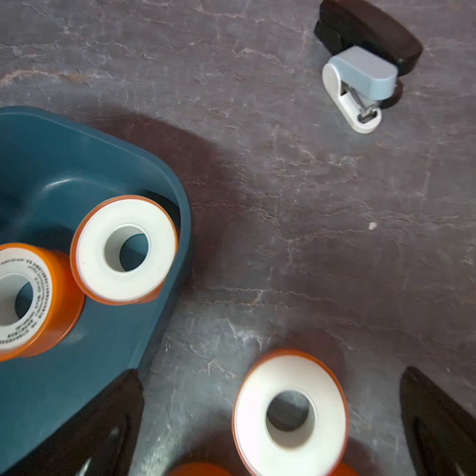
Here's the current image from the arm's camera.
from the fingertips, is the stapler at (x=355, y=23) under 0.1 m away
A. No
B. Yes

A.

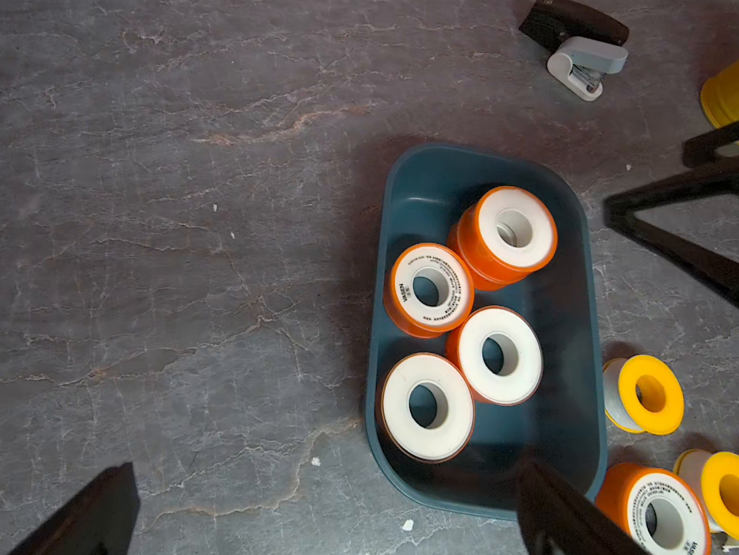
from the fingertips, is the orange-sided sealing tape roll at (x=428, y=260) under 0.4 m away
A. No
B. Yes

B.

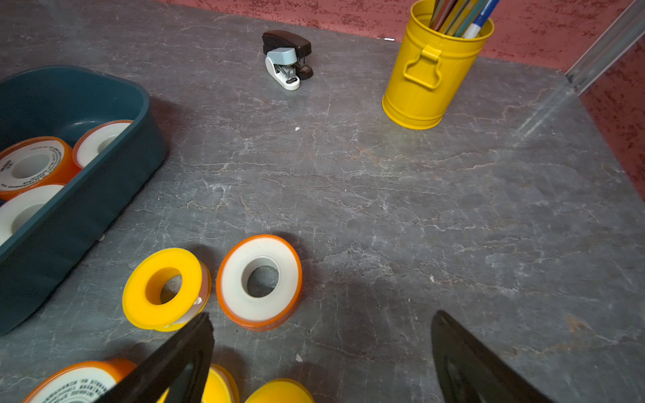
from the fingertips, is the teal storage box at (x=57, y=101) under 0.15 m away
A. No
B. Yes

A.

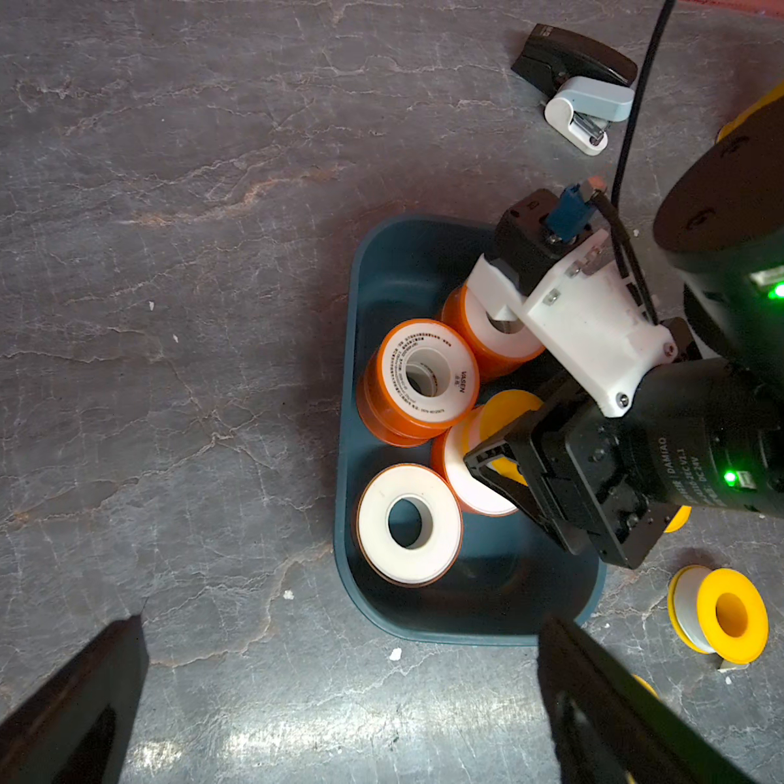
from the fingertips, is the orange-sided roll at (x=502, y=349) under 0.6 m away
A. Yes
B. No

A.

